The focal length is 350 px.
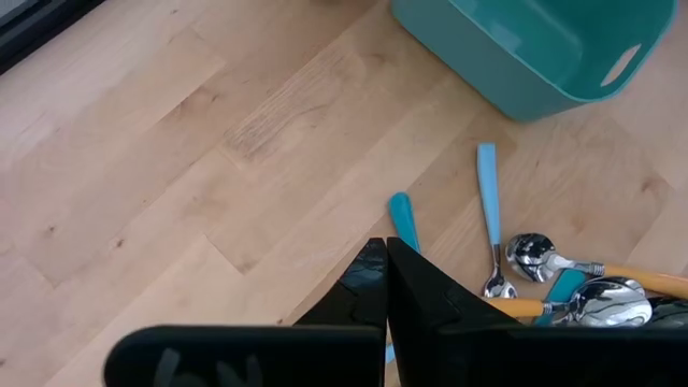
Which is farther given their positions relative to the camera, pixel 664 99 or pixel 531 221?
pixel 664 99

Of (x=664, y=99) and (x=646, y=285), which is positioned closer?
(x=646, y=285)

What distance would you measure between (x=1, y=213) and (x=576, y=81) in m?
0.495

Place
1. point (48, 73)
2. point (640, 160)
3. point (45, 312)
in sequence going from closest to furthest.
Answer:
1. point (45, 312)
2. point (48, 73)
3. point (640, 160)

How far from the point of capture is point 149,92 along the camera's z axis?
0.949 feet

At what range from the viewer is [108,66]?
289 mm

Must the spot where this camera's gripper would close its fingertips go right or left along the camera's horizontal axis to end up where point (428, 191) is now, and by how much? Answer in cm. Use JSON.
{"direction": "right", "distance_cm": 6.0}

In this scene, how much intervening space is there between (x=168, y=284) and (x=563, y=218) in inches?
13.38

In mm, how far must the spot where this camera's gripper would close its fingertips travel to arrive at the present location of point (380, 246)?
13

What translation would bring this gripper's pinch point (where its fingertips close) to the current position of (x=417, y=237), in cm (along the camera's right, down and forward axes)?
(5.0, 1.5, 18.4)

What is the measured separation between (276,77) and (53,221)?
8.27 inches

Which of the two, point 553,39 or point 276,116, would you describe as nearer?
point 276,116

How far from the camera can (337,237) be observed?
0.943ft

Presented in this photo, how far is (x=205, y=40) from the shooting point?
0.989 feet

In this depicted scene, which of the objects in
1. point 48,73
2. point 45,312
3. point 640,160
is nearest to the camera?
point 45,312

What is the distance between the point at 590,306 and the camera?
0.283 m

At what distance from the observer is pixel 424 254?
11.52 inches

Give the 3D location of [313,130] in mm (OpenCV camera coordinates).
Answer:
(-29, -57, 299)

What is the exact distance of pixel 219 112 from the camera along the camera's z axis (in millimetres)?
293

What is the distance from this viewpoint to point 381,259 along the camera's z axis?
0.086m

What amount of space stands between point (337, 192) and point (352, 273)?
0.708 ft

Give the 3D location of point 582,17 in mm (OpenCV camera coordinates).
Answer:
(221, -168, 323)

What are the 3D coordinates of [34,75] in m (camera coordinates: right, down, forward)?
(-0.254, -0.099, 0.281)

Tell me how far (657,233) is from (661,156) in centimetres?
7.6

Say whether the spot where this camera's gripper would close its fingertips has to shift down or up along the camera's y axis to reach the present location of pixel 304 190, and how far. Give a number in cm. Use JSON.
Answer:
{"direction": "up", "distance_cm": 2.4}

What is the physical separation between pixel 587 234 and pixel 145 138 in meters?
0.392

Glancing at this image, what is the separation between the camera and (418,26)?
0.970 ft
